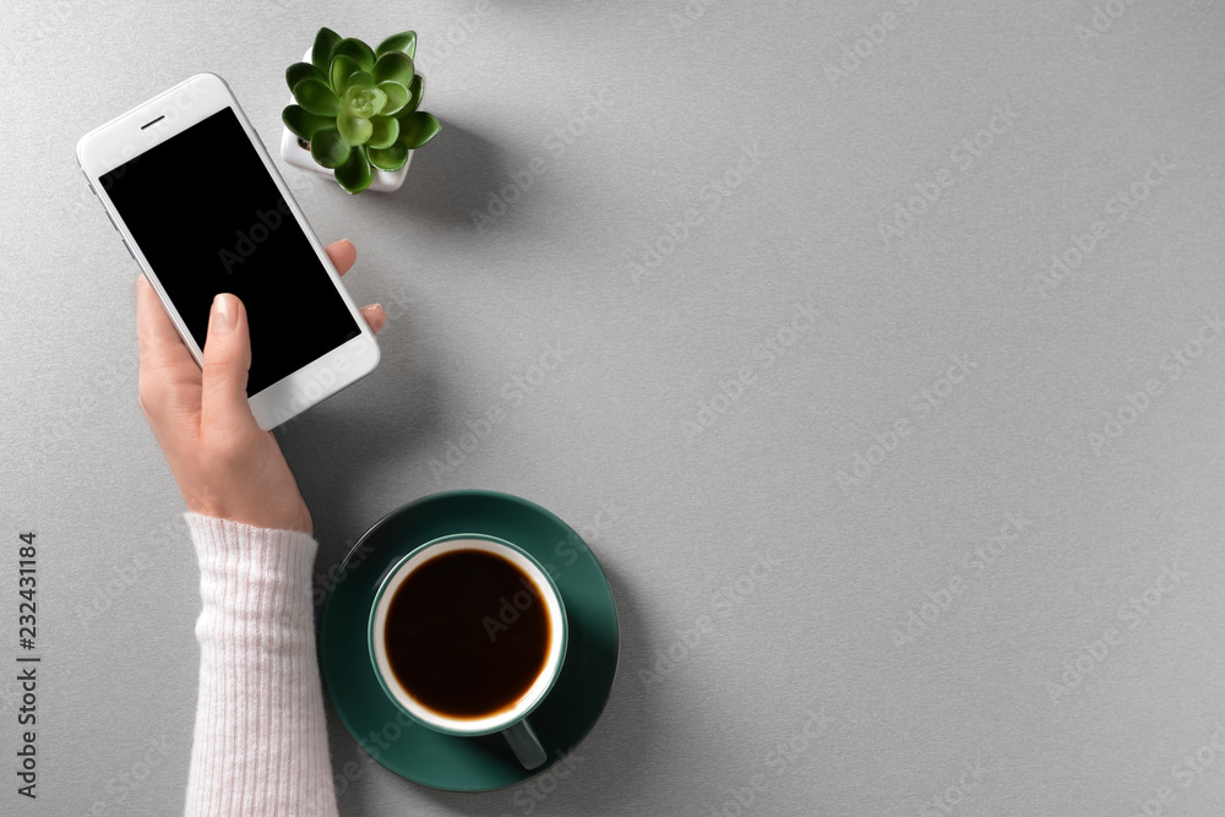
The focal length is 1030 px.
teleop here, will the white smartphone fit between the pads at 5 cm open? no
Check whether the width of the green saucer is under 28 cm. yes
How far does the white ceramic planter lie from the point of view of this shot (cm)? Roughly is fine. Number only. 46
teleop here, will the green succulent plant fit between the pads at 3 cm open? no
How wide should I open the fingers to get around the white ceramic planter (cm)? Roughly is fine. Number only. 6
